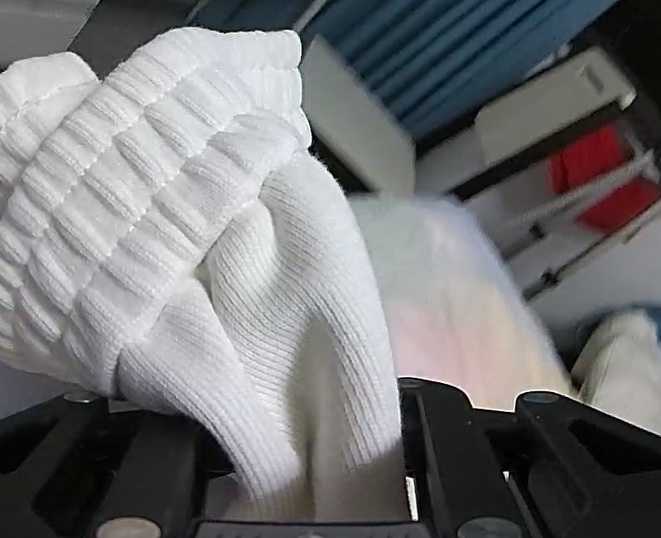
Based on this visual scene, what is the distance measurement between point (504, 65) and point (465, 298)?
126.4 centimetres

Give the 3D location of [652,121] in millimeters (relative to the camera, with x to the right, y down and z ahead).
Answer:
(962, -413, 1633)

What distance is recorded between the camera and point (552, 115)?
4.276 feet

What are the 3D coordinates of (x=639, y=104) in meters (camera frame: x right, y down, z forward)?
(0.925, -0.464, 1.637)

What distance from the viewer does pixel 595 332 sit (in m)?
1.509

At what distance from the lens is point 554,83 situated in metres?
1.419

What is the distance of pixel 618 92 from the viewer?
118.4 cm

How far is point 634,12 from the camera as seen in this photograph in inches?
63.86

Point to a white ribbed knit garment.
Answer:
(174, 225)

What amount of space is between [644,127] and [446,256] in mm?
1227

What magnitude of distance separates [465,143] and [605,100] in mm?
488

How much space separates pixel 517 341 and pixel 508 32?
4.396 feet

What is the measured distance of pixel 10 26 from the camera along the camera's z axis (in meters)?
1.007

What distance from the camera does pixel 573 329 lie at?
1738mm

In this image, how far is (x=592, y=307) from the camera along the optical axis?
1.734 meters
